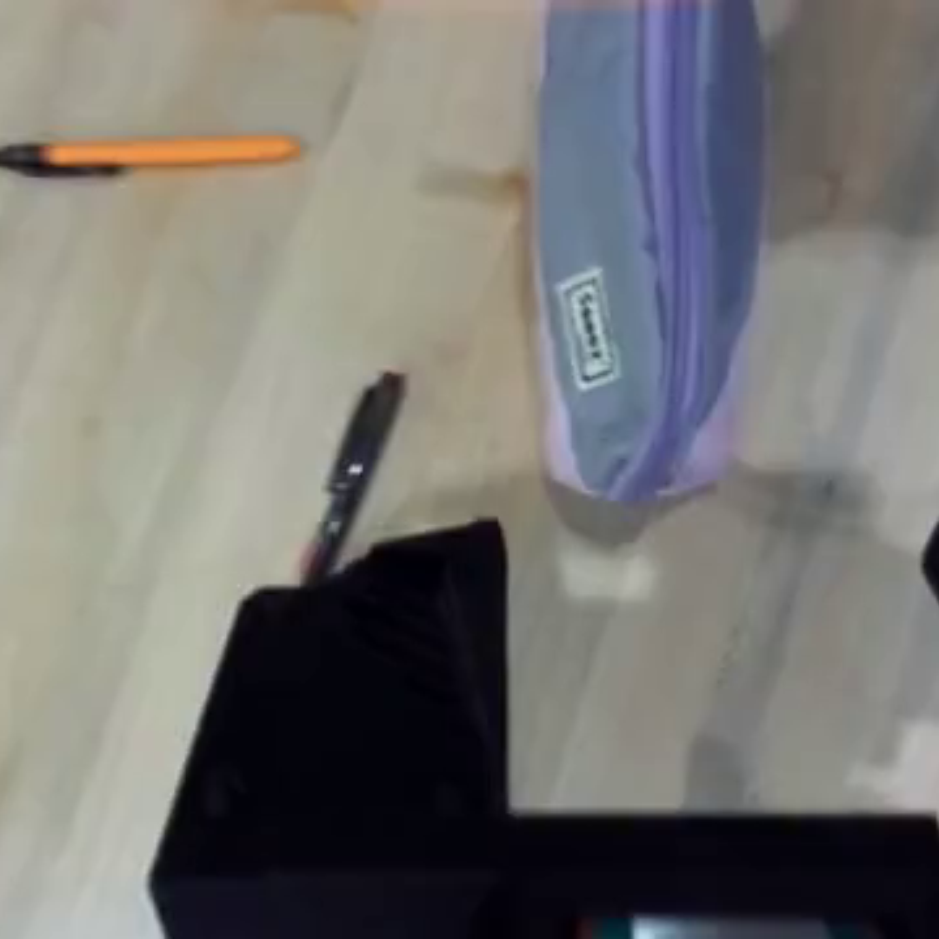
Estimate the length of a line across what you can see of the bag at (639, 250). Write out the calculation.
True size: about 7.9 cm
Opposite edges: (536, 250), (757, 250)
Size in pixels = 757 - 536 = 221 px
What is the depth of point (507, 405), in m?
0.389
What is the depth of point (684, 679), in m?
0.369
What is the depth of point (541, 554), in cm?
38.0
